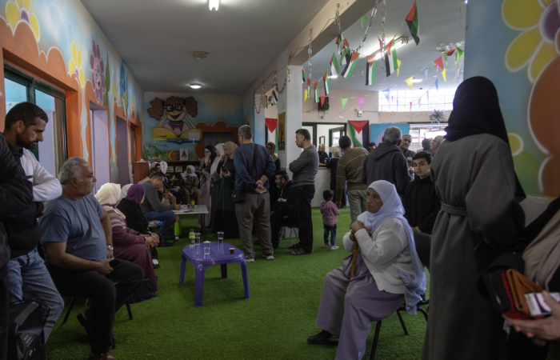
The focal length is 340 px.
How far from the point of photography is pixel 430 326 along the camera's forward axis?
1.57 meters

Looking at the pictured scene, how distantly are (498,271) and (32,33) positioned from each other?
3621 mm

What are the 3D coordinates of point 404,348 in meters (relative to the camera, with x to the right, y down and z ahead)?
(0.86, 1.17, 2.34)

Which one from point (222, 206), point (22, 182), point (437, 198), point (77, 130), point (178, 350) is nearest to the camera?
point (22, 182)

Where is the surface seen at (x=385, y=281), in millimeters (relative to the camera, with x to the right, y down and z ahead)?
(646, 621, 2072)

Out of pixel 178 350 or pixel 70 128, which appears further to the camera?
pixel 70 128

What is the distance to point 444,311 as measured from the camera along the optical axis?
147 centimetres

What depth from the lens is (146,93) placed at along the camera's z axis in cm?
1070

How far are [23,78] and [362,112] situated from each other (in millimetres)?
10354

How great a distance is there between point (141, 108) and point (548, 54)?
10.0m

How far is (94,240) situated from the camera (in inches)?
94.3

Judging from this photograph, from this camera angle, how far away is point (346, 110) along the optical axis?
38.5 feet

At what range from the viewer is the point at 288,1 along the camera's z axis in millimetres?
4348

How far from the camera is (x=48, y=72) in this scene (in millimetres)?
3160

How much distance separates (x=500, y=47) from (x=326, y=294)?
5.90 feet

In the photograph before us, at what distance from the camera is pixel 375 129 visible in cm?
1182

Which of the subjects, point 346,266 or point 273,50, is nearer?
point 346,266

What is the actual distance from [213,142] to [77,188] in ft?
29.9

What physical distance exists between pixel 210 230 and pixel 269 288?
9.70 feet

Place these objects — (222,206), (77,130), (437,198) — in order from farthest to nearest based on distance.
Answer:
(222,206) > (77,130) > (437,198)

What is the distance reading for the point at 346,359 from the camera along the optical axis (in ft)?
6.51

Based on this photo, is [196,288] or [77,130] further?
[77,130]

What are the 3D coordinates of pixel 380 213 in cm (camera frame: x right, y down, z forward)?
(66, 22, 222)
